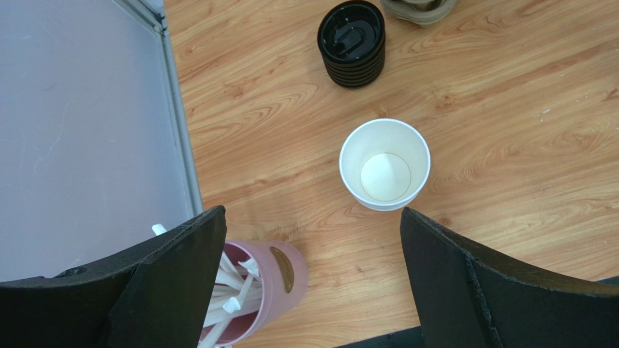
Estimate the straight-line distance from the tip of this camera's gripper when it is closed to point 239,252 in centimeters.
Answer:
22.8

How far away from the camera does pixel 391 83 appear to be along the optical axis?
0.476 meters

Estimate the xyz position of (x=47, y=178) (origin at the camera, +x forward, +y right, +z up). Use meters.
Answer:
(0.357, -0.306, -0.002)

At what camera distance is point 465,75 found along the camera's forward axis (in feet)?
1.475

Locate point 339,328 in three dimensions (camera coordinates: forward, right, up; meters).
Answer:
(0.431, 0.035, -0.209)

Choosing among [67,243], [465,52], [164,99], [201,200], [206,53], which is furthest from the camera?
[164,99]

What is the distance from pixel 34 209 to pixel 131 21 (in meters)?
0.448

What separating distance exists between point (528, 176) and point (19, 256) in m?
0.583

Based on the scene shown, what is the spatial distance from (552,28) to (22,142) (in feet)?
2.231

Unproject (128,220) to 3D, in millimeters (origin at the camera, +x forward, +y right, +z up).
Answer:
(448, -266, -62)

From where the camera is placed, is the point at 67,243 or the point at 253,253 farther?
the point at 67,243

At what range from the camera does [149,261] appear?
82 mm

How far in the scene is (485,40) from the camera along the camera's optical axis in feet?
1.481

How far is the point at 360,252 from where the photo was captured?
443mm

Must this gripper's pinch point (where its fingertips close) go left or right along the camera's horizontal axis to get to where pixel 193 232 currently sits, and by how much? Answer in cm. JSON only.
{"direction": "left", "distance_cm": 4.1}

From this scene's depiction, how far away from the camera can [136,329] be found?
0.075m

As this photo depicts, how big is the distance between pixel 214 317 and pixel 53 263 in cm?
19.4

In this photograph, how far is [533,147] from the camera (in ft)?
1.342

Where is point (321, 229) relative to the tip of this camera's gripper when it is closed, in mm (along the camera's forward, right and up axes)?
(314, 12, -58)

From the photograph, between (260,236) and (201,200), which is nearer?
(260,236)

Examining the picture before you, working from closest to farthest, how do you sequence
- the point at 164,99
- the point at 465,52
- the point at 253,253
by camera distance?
the point at 253,253 → the point at 465,52 → the point at 164,99

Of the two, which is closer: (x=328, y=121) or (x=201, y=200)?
(x=328, y=121)

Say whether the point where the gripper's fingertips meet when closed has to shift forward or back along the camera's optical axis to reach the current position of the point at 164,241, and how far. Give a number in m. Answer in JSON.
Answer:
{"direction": "back", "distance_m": 0.052}

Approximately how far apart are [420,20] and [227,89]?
13.05 inches

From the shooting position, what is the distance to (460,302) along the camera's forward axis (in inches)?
3.45

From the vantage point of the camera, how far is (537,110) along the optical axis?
0.416 m

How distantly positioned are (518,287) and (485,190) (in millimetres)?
398
